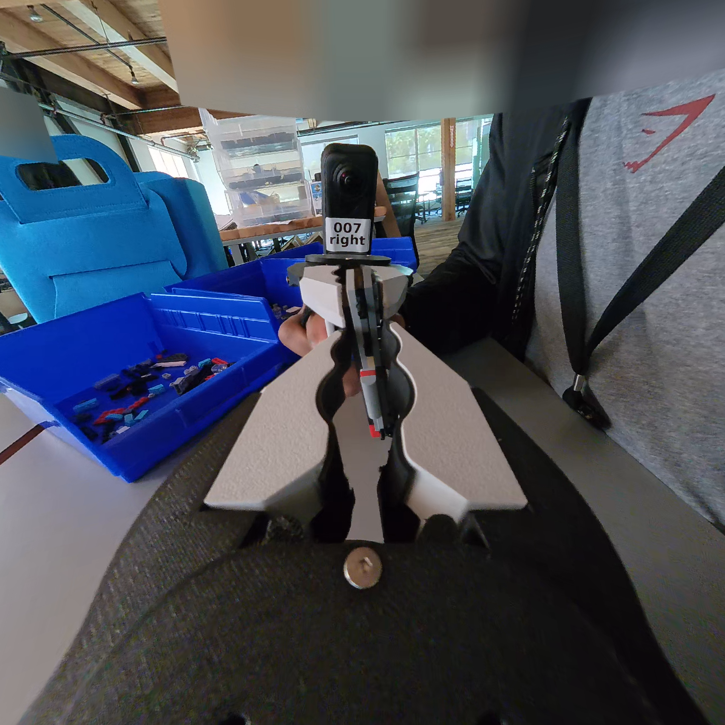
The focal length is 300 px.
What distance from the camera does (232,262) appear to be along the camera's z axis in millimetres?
1847

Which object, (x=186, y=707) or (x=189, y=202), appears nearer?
(x=186, y=707)

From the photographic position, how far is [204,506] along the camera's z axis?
0.06 metres

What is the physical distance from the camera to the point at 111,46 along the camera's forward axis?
142.14 inches

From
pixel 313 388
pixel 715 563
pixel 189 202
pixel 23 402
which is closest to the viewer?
pixel 313 388

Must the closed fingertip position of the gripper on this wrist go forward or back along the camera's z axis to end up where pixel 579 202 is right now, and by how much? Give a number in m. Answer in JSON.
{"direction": "forward", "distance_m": 0.068}

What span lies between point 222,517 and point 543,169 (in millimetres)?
324

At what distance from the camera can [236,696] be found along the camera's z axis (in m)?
0.04

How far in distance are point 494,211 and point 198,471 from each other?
0.39 m

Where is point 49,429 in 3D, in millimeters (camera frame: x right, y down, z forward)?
(-358, 77, 348)

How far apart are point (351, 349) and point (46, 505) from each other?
32.0 cm

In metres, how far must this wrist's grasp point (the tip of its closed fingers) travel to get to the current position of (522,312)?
0.26

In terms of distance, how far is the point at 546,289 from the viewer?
0.901ft

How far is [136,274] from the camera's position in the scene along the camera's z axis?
21.21 inches

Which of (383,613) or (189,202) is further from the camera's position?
(189,202)

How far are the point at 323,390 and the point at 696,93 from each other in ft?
0.76

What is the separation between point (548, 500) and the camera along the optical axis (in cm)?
6.4

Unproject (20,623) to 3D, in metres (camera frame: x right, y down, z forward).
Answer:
(-0.205, 0.157, 0.183)

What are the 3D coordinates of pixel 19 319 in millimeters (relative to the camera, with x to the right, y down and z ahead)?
(-2212, -279, 1959)

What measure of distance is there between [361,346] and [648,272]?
0.574 ft

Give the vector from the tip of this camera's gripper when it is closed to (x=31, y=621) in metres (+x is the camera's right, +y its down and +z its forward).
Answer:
(-0.199, 0.172, 0.030)

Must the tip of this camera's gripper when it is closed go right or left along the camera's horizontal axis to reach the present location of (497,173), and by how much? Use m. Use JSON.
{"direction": "right", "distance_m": 0.146}

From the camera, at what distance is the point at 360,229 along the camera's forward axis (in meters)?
0.27

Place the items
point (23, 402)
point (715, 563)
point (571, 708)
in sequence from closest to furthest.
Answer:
1. point (571, 708)
2. point (715, 563)
3. point (23, 402)

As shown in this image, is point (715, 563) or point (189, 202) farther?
point (189, 202)

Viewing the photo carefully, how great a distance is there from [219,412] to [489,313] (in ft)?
1.14

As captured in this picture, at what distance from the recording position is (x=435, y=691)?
0.127 feet
